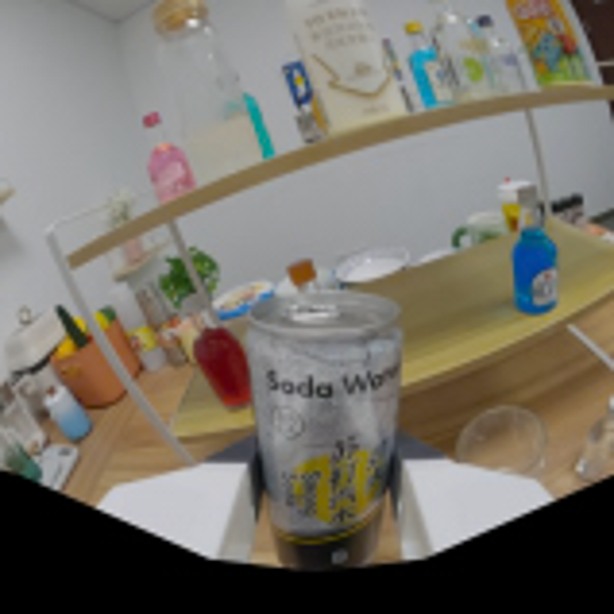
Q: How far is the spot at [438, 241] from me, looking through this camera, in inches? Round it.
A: 80 inches
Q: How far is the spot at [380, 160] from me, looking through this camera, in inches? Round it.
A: 72 inches
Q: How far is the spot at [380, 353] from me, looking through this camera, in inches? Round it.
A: 4 inches
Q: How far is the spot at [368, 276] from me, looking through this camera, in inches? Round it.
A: 25 inches
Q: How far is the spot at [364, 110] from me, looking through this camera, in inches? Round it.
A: 6 inches
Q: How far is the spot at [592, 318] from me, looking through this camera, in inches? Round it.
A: 15 inches
